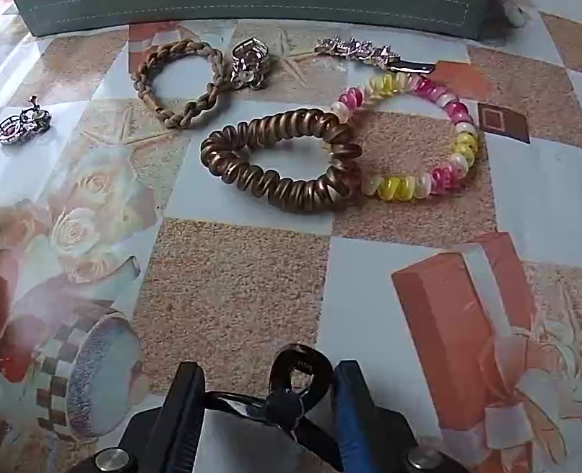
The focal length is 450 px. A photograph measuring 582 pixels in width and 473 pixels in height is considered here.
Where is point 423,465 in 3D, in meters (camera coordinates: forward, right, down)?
(0.072, 0.025, 0.042)

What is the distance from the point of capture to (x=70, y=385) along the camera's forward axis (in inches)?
5.27

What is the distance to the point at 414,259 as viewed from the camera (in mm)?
155

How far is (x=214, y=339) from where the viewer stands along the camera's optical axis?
142 mm

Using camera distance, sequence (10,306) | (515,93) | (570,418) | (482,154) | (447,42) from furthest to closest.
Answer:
(447,42), (515,93), (482,154), (10,306), (570,418)

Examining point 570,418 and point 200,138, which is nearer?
point 570,418

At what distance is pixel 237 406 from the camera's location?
4.63 inches

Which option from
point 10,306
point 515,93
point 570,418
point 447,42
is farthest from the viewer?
point 447,42

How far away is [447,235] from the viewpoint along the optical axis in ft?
0.521

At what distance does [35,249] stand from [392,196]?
0.477 ft

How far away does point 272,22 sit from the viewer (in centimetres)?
23.2

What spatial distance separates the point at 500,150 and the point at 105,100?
0.630ft

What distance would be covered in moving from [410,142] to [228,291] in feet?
0.323

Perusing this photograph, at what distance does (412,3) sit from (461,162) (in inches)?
4.11

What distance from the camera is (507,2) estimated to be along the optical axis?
24.7 cm

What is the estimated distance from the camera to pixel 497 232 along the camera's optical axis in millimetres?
159

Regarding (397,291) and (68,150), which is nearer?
(397,291)

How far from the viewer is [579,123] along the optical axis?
0.620ft

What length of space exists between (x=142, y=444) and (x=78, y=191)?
0.132 metres

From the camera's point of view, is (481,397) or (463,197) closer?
(481,397)

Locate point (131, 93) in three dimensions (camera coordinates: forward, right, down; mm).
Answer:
(207, -80, -74)

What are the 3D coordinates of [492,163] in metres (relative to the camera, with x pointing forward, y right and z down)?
(0.176, 0.087, -0.032)

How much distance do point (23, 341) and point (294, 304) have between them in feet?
0.340
